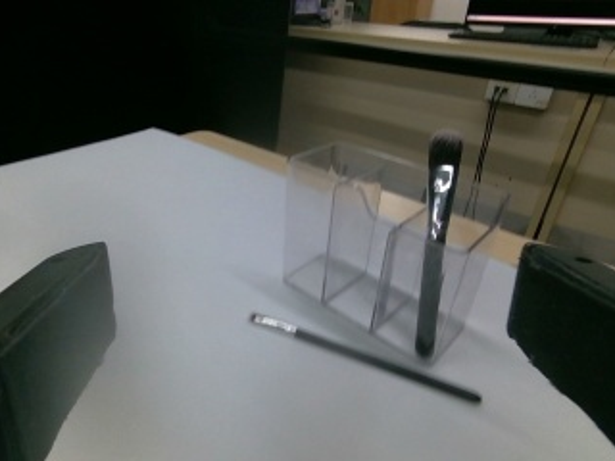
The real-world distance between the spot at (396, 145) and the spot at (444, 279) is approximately 142 cm.
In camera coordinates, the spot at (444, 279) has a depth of 23 cm.
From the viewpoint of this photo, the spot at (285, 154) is 190 cm away.
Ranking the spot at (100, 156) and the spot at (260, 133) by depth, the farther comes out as the spot at (260, 133).
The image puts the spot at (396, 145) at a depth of 158 cm.
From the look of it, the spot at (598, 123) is 123 cm from the camera.
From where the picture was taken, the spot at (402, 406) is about 24 cm away.
